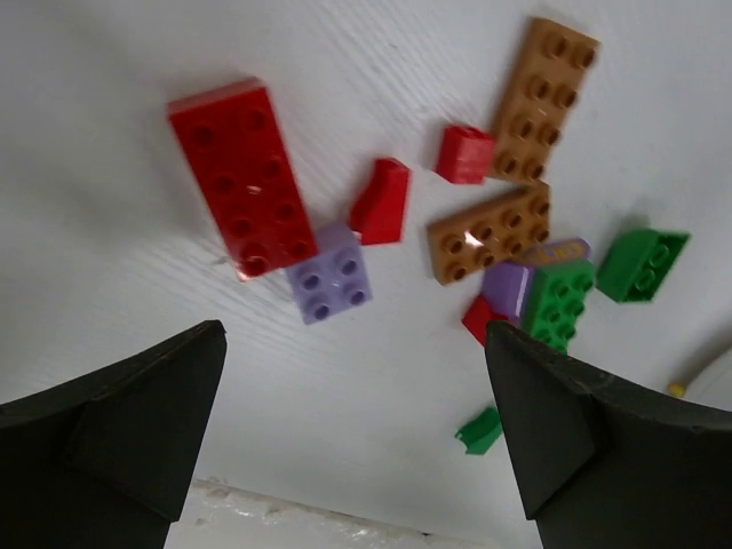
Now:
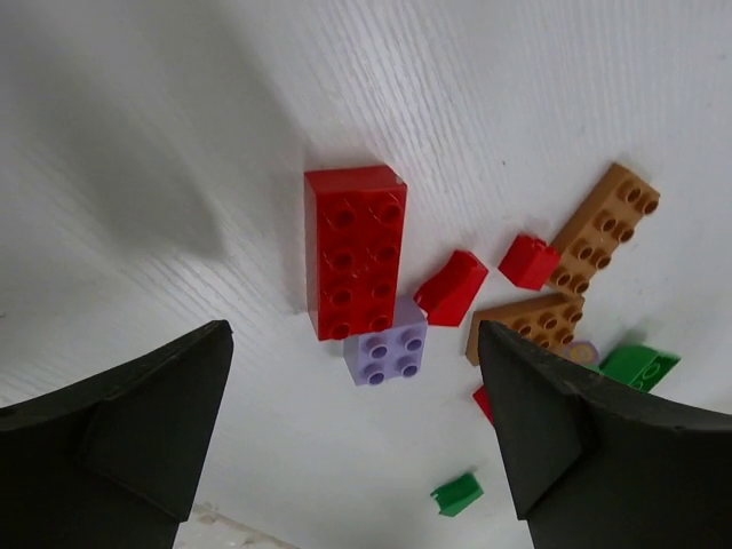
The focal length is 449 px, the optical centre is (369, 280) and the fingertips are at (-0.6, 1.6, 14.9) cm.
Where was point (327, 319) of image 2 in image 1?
[237, 256]
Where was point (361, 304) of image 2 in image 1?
[267, 232]
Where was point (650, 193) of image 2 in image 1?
[584, 43]
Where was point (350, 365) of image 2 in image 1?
[293, 304]
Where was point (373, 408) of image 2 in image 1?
[338, 346]
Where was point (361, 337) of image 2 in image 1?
[289, 271]
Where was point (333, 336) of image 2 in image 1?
[249, 274]
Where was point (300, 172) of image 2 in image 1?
[161, 104]
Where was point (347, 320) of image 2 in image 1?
[258, 253]
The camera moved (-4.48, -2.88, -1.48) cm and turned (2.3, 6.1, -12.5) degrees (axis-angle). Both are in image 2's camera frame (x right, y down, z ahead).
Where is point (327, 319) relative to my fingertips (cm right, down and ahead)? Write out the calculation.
Match in image 1: (237, 256)
Lens distortion: small
With the camera's turn undone = (237, 256) rotated by (-2.3, -6.1, 12.5) degrees = (191, 239)
Shift in x = 191 − 327 = -136 px
Pixels from centre = 191 − 369 = -178 px
Depth = (focal length × move right − pixels from centre × move ahead) ÷ shift = (449 × (-4.48) − (-178) × (-1.48)) ÷ (-136) = (-2011.52 − 263.44) ÷ (-136) = -2274.96 ÷ (-136) = 16.7 cm
Right of the camera = (x − centre x) × depth ÷ focal length = (327 − 369) × 16.7 ÷ 449 = -1.6 cm
Down from the camera = (y − centre y) × depth ÷ focal length = (319 − 280) × 16.7 ÷ 449 = 1.5 cm
Offset = (right, down, depth) − fingertips = (-1.6, 1.5, 16.7) − (-0.6, 1.6, 14.9) = (-1.0, -0.1, 1.8) cm
Would the fingertips close on that exact spot? maybe
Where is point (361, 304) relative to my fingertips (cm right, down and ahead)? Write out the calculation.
Match in image 1: (267, 232)
Lens distortion: small
With the camera's turn undone = (267, 232) rotated by (-2.3, -6.1, 12.5) degrees = (228, 222)
Shift in x = 228 − 361 = -133 px
Pixels from centre = 228 − 369 = -141 px
Depth = (focal length × move right − pixels from centre × move ahead) ÷ shift = (449 × (-4.48) − (-141) × (-1.48)) ÷ (-133) = (-2011.52 − 208.68) ÷ (-133) = -2220.2 ÷ (-133) = 16.7 cm
Right of the camera = (x − centre x) × depth ÷ focal length = (361 − 369) × 16.7 ÷ 449 = -0.3 cm
Down from the camera = (y − centre y) × depth ÷ focal length = (304 − 280) × 16.7 ÷ 449 = 0.9 cm
Offset = (right, down, depth) − fingertips = (-0.3, 0.9, 16.7) − (-0.6, 1.6, 14.9) = (0.3, -0.7, 1.8) cm
Would the fingertips close on that exact spot? no
